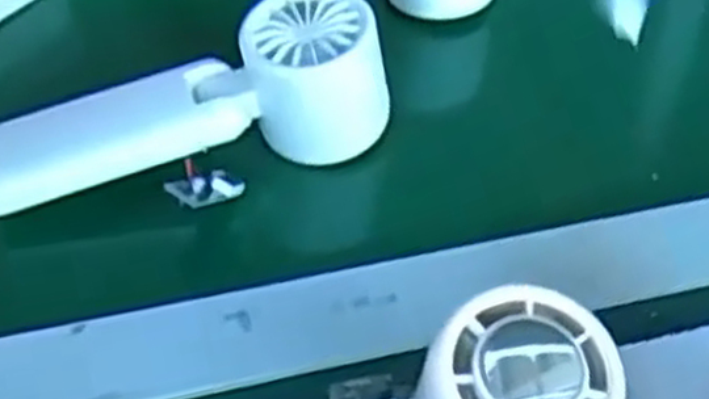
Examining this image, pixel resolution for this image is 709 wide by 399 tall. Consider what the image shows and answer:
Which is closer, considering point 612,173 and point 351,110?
point 351,110

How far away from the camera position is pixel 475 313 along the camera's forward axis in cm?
30.0

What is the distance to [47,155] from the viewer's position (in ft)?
1.357

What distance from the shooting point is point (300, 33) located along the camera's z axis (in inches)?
16.28

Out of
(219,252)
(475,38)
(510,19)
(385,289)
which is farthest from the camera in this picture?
(510,19)

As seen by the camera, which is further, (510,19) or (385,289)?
(510,19)

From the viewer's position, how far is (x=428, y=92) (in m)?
0.550

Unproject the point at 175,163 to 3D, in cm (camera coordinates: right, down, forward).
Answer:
(-7.2, -1.5, 42.4)

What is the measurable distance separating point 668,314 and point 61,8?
1.122 ft

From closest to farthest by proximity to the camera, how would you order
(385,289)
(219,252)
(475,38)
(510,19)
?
1. (385,289)
2. (219,252)
3. (475,38)
4. (510,19)

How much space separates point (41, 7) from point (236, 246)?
0.181 m

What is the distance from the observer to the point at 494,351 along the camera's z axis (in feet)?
0.963

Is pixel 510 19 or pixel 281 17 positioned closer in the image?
pixel 281 17

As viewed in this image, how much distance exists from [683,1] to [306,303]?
616 millimetres

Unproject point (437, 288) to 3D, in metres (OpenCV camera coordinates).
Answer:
(0.032, 0.033, 0.389)

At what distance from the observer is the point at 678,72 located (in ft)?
3.035

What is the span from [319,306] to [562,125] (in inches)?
25.46

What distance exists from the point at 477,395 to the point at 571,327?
37 millimetres

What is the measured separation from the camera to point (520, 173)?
102.3cm

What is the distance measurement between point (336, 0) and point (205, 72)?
6.1 centimetres

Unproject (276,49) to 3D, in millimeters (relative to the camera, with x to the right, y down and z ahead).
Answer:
(-31, -59, 409)

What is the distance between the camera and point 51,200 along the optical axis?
41.4 cm

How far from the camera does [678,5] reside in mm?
887
